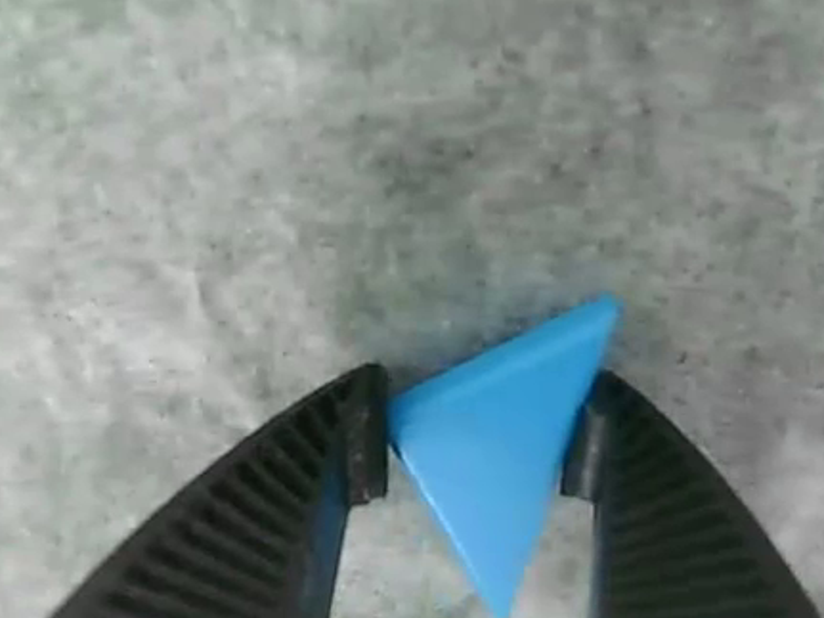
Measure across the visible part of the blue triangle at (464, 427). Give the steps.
Real size ≈ 2.5 cm
Edges: (391, 401), (562, 462)
Size in pixels = √((562 − 391)² + (462 − 401)²) = 182 px
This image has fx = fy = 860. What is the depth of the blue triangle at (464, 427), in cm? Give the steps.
Distance from the camera = focal length × real size ÷ size in pixels = 860 × 2.5 ÷ 182 = 11.8 cm
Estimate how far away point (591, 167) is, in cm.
10.4
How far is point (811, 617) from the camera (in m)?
0.088
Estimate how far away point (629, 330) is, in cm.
11.3
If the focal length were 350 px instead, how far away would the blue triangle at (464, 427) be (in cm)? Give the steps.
Distance from the camera = focal length × real size ÷ size in pixels = 350 × 2.5 ÷ 182 = 4.8 cm
